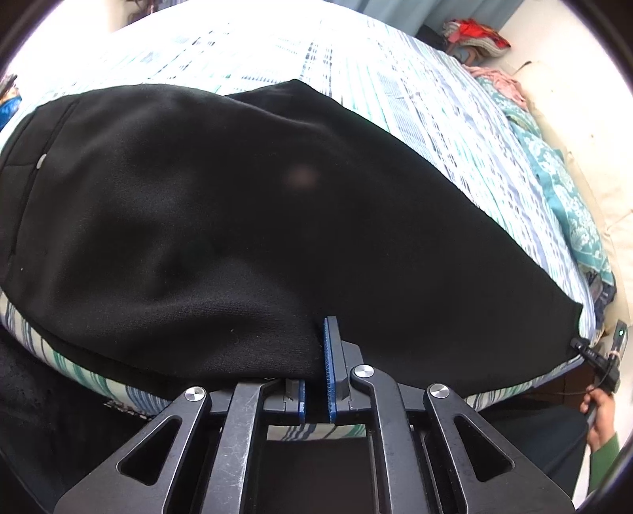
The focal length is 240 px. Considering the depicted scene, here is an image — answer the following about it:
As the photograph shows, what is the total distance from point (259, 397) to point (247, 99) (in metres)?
0.210

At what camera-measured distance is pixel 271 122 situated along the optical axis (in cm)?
15.5

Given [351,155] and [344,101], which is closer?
[351,155]

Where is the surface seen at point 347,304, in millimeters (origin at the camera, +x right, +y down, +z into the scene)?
(21, 25, 145)

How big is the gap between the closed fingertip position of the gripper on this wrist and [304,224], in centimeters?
6.0

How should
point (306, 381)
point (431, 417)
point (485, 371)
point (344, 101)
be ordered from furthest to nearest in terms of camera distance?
point (344, 101)
point (485, 371)
point (306, 381)
point (431, 417)

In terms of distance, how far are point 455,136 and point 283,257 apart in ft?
1.441

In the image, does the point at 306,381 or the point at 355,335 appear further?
the point at 355,335

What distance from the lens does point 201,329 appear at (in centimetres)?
8.9

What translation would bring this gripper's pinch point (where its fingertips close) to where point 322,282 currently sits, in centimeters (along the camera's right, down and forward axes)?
(0.5, -2.3, 1.4)

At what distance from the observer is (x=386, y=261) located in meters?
0.159

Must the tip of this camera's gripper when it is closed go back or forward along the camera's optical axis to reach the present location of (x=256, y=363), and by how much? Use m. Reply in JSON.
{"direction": "back", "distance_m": 0.051}

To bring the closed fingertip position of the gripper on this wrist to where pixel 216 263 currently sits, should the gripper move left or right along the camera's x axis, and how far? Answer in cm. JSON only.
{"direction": "left", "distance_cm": 5.1}

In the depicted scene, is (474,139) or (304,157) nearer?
(304,157)

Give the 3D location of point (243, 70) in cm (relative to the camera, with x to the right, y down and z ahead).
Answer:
(-9.1, -24.9, 23.7)

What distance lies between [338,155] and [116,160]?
0.150 m

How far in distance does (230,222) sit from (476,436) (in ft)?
0.484

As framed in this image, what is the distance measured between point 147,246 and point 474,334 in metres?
0.249

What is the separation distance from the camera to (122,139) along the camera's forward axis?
0.336 ft

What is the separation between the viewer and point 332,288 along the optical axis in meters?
0.145

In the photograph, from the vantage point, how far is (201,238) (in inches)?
4.84

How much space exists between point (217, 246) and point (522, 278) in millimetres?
314

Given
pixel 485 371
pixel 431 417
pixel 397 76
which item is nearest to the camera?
pixel 431 417

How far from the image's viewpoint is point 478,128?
0.503 metres

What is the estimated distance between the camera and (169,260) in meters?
0.110

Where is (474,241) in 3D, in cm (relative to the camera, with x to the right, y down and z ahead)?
(15.1, -1.9, 19.4)

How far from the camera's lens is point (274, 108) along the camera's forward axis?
167 mm
